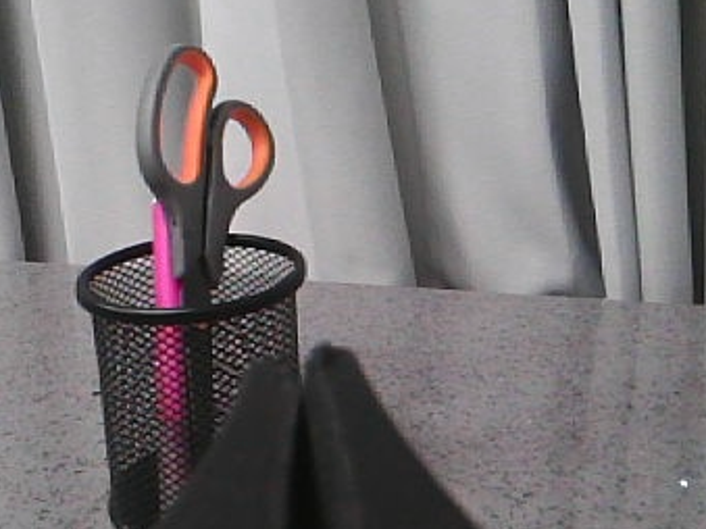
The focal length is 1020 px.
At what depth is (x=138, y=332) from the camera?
35.9 centimetres

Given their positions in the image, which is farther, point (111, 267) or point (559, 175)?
point (559, 175)

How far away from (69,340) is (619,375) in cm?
29.6

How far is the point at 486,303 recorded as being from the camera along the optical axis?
0.60m

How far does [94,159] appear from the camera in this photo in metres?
0.68

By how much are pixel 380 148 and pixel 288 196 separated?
2.62 inches

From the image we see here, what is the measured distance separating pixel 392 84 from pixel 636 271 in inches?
7.29

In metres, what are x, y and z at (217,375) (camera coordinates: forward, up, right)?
(0.367, -0.039, -0.048)

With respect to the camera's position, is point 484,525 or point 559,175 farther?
point 559,175

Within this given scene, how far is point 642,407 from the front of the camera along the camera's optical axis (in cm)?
47.6

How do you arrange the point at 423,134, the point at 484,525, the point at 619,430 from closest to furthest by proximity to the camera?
the point at 484,525 < the point at 619,430 < the point at 423,134

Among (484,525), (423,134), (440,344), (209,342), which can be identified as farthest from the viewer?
(423,134)

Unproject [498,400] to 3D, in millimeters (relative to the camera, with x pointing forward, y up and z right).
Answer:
(487, -62, 67)

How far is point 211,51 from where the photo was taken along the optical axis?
0.64 m

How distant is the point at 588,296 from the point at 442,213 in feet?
0.34

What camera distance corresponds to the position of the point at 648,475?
0.42 metres

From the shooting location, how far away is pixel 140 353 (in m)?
0.36

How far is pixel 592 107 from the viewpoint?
589mm

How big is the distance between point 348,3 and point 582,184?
181 mm

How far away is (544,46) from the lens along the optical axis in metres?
0.60

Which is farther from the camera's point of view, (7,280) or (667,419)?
(7,280)

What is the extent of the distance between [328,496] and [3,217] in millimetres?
683

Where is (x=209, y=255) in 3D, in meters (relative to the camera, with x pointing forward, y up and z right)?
(0.411, 0.004, -0.058)
